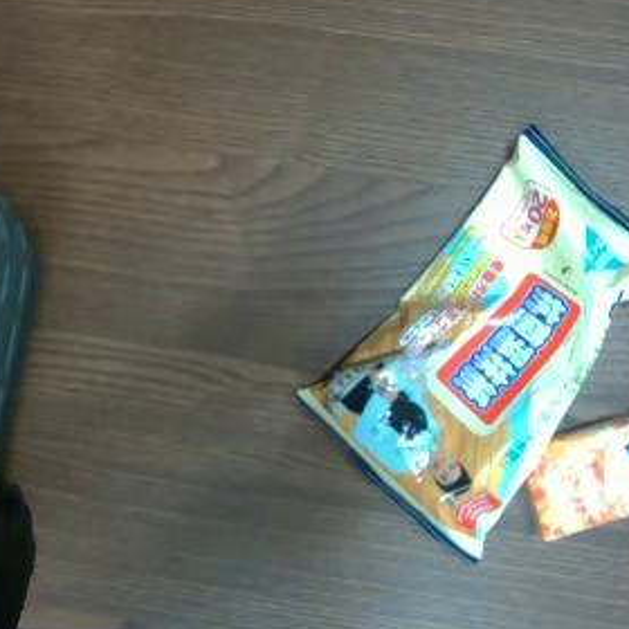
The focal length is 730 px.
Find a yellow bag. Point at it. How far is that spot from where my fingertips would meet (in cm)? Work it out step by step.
Where the fingertips would meet: pixel (393, 522), depth ≈ 9.5 cm
Yellow bag: pixel (445, 398), depth ≈ 40.8 cm
Forward = object depth − fingertip depth = 40.8 − 9.5 = 31.3 cm
Right of the fingertips ≈ 2.6 cm
Down from the fingertips ≈ 4.1 cm
Distance = √(forward² + right² + down²) = √(31.3² + 2.6² + 4.1²) = 31.7 cm
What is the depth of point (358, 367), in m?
0.413
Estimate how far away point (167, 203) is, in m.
0.454
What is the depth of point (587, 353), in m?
0.399
